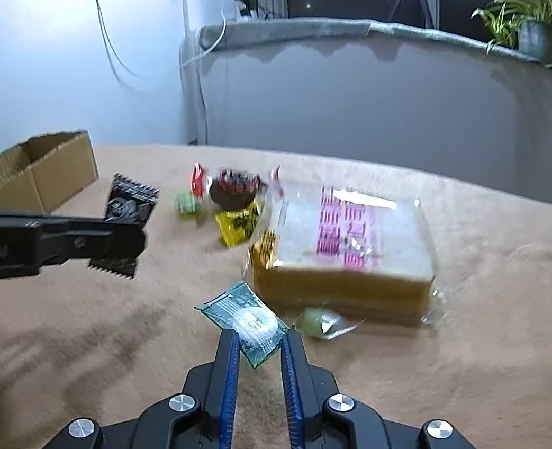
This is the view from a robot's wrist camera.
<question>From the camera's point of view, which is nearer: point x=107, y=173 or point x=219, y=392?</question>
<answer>point x=219, y=392</answer>
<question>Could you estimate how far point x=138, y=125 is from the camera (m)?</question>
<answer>approx. 0.659 m</answer>
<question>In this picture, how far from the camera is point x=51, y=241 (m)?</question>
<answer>approx. 0.104 m</answer>
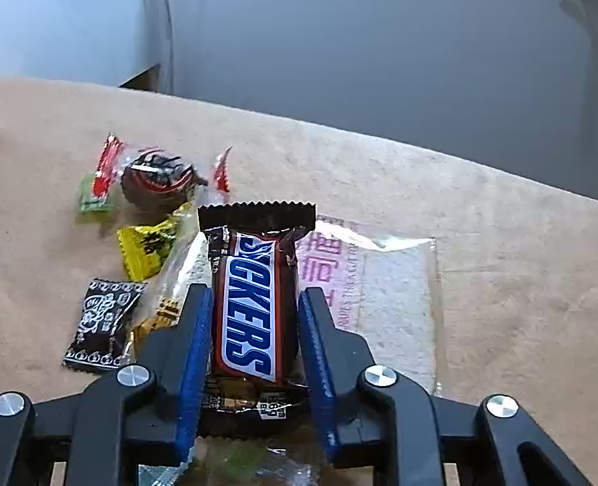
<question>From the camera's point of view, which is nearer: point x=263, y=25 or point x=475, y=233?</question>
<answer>point x=475, y=233</answer>
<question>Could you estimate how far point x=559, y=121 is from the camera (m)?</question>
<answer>approx. 0.612 m</answer>
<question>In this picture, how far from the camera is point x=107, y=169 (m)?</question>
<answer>approx. 0.214 m</answer>
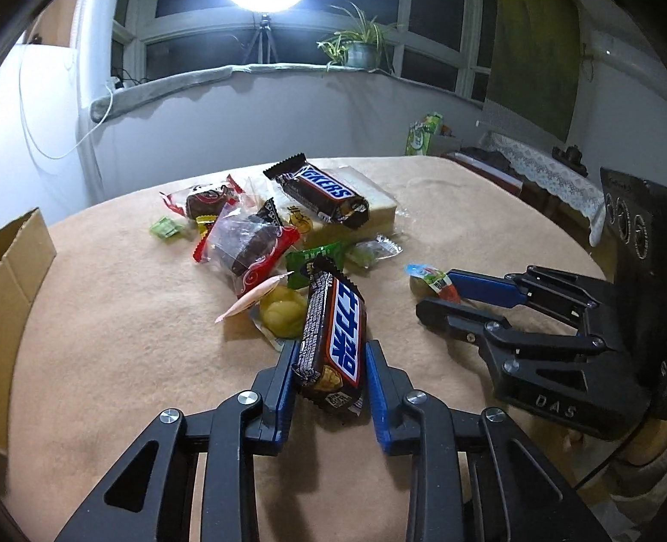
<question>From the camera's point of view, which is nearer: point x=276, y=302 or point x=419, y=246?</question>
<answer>point x=276, y=302</answer>
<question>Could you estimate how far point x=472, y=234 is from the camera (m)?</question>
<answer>approx. 0.249 m</answer>
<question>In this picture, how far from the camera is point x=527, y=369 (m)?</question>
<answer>approx. 0.078 m</answer>
